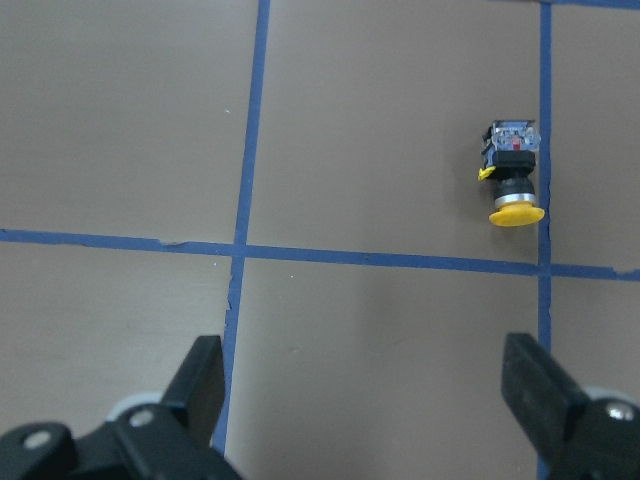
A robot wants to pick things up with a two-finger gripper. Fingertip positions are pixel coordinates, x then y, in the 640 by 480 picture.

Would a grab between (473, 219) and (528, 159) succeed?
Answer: No

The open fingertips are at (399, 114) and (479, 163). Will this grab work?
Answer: No

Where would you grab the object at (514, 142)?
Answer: [[463, 176], [538, 178]]

